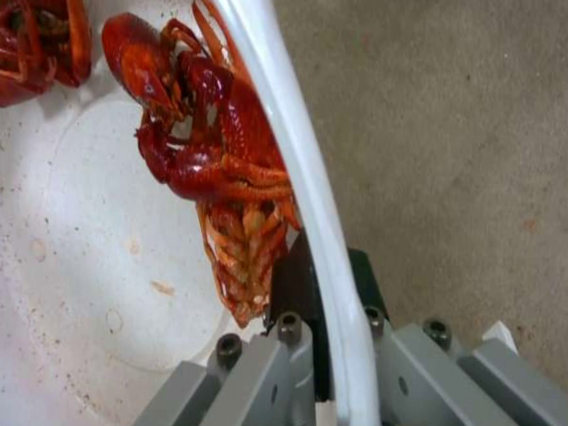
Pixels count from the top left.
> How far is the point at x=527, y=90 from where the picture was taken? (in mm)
578mm.
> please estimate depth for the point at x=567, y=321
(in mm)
614mm.
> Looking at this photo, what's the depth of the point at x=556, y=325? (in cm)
62.0cm.
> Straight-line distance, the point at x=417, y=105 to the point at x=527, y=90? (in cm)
19.5cm.
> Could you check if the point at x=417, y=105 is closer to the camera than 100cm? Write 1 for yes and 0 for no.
1
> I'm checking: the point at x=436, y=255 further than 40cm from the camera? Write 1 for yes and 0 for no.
1
